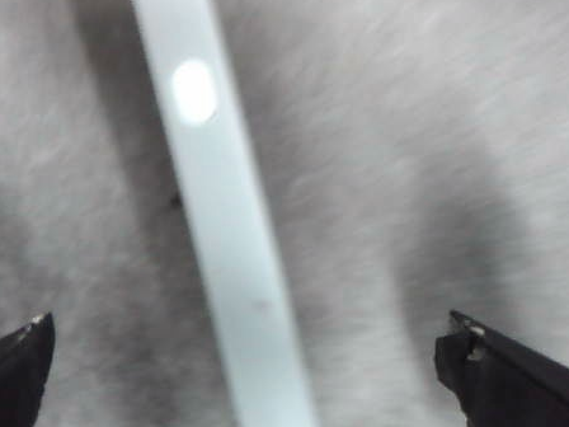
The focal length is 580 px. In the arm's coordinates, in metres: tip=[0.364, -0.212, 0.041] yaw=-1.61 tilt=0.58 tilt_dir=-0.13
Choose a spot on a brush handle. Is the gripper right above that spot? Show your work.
Brush handle: at (222, 242)
Spot straight below the gripper: (246, 335)
Offset right in the picture ≈ -0.006 m
Offset up in the picture ≈ 0.025 m
Picture right, in the arm's axes = (cos(yaw), sin(yaw)) = (cos(-1.61), sin(-1.61)) = (-0.039, -0.999)
Picture up, in the arm's axes = (-sin(yaw), cos(yaw)) = (0.999, -0.039)
Move = offset right × picture right + offset up × picture up = -0.006 × (-0.039, -0.999) + 0.025 × (0.999, -0.039) = (0.025, 0.005) m
New position = tip + move = (0.364, -0.212) + (0.025, 0.005) = (0.389, -0.207) m
Length of the move = √(0.025² + 0.005²) = 0.025 m
Lined up (within 0.02 m)? 0.025 ≥ 0.02, so no
